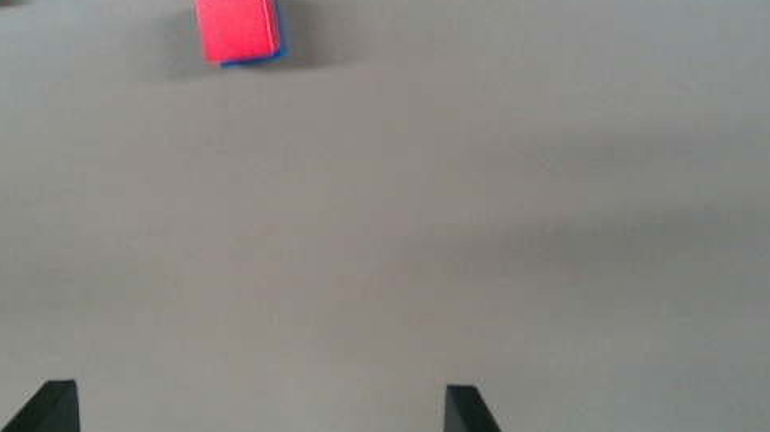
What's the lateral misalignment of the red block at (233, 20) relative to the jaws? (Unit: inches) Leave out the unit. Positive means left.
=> 1.5
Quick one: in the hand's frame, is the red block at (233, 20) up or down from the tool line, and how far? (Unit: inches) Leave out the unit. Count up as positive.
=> 5.3
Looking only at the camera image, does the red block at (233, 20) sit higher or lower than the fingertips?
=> higher
